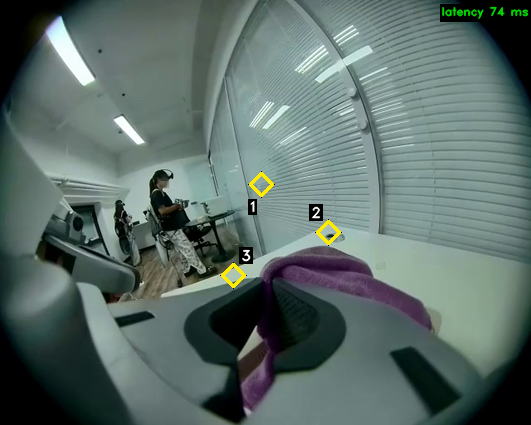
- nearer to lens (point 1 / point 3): Point 3.
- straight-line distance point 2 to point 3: 0.34 meters.
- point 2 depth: 0.42 meters.
